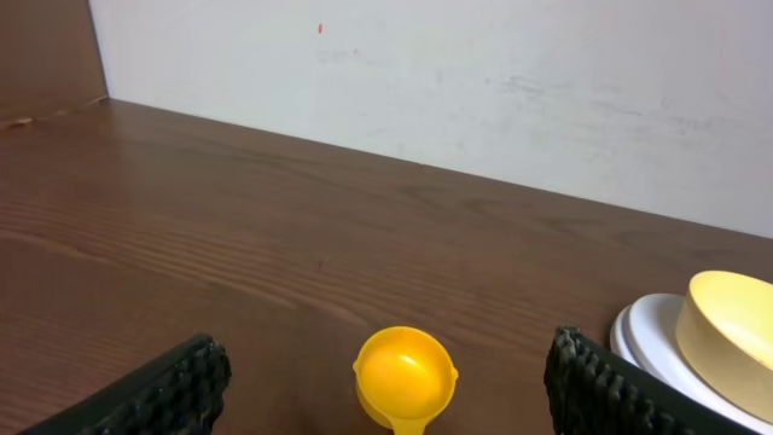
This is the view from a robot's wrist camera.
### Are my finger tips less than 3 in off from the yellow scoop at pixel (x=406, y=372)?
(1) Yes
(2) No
2

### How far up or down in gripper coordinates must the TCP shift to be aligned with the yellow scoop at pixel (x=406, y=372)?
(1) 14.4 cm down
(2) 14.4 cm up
1

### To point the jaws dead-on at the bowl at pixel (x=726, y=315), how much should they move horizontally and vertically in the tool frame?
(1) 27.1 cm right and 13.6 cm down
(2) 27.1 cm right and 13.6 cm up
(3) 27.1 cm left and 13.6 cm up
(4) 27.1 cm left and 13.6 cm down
1

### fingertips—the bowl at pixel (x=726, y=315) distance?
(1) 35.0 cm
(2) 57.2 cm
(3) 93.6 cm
1

